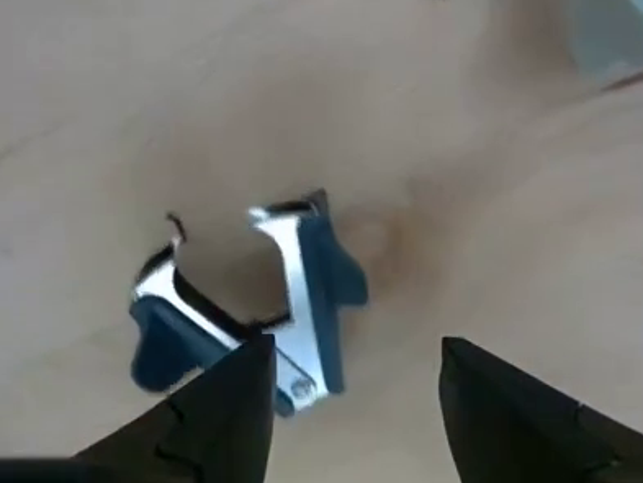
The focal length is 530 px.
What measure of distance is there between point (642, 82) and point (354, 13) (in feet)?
0.23

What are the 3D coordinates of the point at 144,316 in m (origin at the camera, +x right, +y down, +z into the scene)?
(-0.042, 0.018, 0.124)

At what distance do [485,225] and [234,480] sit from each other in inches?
3.52

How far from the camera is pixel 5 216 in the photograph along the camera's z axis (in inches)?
4.90

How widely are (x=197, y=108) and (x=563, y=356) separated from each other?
0.12 metres

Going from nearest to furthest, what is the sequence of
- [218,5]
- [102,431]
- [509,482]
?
[509,482]
[218,5]
[102,431]

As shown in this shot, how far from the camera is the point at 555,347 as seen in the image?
14.4cm

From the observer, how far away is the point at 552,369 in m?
0.15

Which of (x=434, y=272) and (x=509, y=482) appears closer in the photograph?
(x=509, y=482)

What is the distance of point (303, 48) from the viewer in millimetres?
120

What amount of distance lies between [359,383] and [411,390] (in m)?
0.01

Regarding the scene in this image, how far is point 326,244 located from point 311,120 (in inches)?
1.14

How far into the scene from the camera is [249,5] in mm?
116

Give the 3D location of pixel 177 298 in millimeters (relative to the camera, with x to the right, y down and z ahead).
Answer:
(-34, 14, 123)

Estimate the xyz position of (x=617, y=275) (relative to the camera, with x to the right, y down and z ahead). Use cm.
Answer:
(7.7, 0.9, 14.0)

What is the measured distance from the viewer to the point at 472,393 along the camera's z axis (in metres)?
0.09

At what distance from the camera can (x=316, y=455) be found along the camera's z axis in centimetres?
14.8

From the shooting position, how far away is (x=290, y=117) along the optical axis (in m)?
0.12

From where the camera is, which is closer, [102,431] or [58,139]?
[58,139]

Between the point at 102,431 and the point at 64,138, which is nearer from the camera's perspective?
the point at 64,138

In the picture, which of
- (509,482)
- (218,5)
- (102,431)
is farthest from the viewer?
(102,431)

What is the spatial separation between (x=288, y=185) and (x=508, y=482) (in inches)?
3.11

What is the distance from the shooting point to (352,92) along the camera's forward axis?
123 mm
